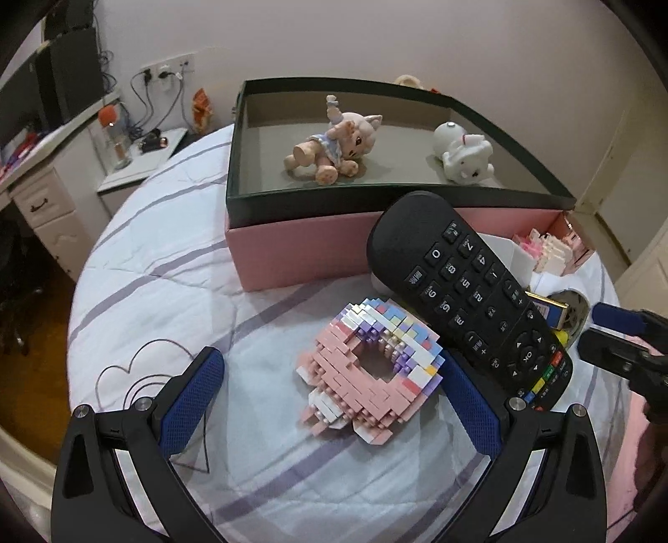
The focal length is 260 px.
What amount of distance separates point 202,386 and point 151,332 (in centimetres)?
5.0

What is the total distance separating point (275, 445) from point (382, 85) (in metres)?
0.357

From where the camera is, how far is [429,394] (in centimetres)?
8.5

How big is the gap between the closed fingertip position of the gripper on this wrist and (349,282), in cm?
3.4

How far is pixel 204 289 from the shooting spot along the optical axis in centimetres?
12.8

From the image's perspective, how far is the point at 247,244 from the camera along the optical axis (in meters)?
0.107

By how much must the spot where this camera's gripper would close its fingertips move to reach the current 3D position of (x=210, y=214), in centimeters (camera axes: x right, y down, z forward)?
(-8.1, -7.7, 3.2)

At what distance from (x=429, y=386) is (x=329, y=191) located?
0.281 ft

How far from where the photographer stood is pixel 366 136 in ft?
0.597

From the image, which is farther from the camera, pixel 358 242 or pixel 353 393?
pixel 358 242

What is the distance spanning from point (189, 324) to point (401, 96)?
0.340 meters

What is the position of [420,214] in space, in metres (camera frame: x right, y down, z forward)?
(0.037, -0.024, 0.097)

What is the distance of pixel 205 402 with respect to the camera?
0.085 meters

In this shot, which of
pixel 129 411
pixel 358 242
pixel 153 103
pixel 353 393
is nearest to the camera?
pixel 129 411

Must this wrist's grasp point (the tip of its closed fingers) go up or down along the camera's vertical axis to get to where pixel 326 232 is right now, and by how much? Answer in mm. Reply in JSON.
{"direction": "up", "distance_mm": 54}

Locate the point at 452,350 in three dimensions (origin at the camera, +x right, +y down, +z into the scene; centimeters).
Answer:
(5.4, 3.2, 9.8)

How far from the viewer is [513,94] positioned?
2.941ft

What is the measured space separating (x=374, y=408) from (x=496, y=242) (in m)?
0.098

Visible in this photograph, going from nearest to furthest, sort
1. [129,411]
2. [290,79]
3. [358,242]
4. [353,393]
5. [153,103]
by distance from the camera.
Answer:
[129,411] → [353,393] → [358,242] → [290,79] → [153,103]

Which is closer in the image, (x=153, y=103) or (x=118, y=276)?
(x=118, y=276)

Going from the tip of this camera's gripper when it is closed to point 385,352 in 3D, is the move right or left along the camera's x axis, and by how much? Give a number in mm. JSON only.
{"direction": "right", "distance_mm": 23}

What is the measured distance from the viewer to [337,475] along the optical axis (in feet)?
0.270

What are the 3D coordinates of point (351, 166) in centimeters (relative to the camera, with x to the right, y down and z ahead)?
(1.9, -8.3, 18.6)

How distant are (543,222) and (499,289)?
13.0cm

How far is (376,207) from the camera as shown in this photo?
11.0cm

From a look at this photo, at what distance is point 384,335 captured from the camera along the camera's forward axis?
0.321 feet
